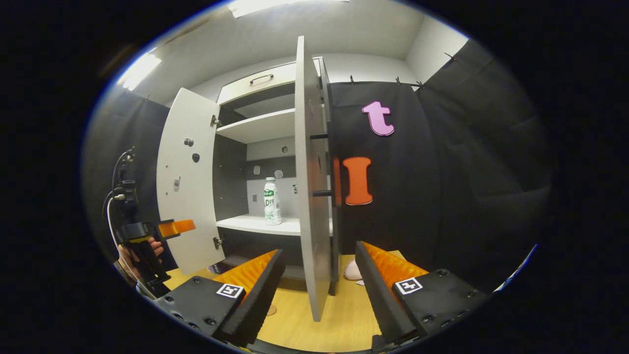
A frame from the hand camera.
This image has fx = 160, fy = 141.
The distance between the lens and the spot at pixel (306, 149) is 22.0 centimetres.
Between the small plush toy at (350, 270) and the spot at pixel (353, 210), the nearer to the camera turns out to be the small plush toy at (350, 270).
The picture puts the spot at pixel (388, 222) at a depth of 83.0 centimetres.
